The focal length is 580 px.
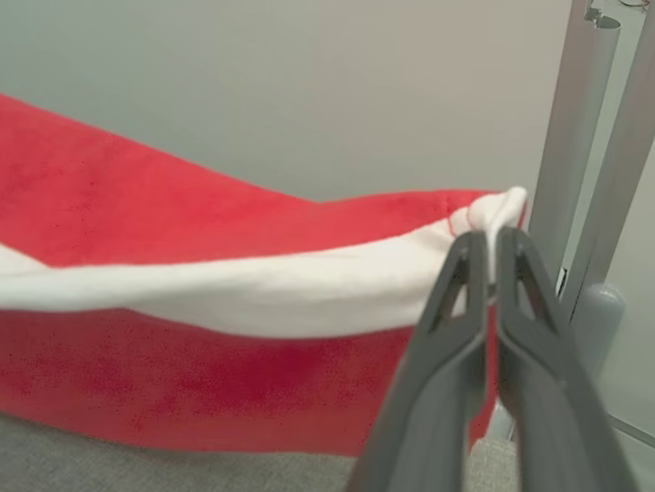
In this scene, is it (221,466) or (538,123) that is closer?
(221,466)

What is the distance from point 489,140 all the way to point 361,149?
4.55 inches

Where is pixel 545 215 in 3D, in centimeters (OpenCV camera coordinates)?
(17.6, -2.3, 44.8)

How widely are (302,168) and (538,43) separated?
0.246 m

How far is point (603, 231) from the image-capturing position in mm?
430

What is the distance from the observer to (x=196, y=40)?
51.9 cm

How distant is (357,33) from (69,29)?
0.299 m

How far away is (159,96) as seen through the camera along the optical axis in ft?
1.903

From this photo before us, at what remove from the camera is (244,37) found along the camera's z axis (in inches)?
19.41

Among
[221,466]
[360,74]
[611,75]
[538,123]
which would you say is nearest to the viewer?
[221,466]

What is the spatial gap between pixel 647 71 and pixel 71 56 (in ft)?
1.722

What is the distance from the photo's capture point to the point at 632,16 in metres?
0.333

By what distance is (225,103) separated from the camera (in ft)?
1.786

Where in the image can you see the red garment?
[14,180]

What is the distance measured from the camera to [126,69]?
0.580 meters

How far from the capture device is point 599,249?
0.440 meters

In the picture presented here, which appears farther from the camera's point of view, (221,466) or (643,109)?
(643,109)

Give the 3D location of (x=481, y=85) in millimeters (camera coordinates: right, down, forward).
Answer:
(113, -119, 412)
